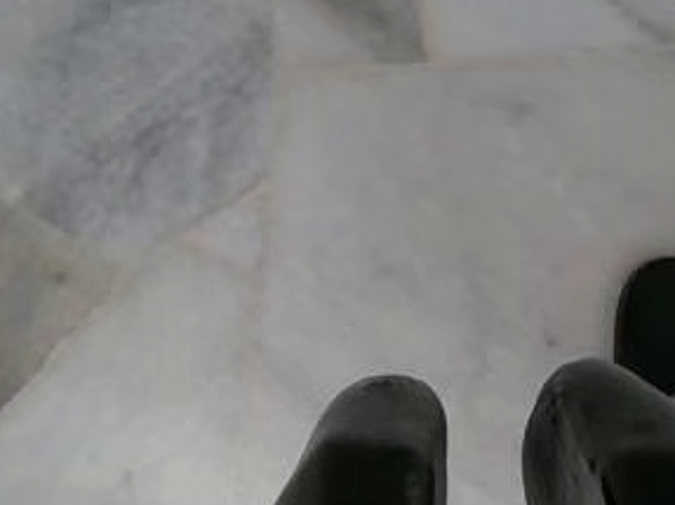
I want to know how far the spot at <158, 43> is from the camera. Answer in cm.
69.1 centimeters

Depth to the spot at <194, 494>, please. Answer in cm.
68.1 centimeters

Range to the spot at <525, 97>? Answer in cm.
64.5 centimeters

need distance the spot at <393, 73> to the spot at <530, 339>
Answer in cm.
20.4 centimeters

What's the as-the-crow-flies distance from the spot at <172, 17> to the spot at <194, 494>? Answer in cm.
33.6 centimeters

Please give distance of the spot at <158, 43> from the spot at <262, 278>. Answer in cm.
17.9 centimeters

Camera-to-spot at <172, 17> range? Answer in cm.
69.0 centimeters

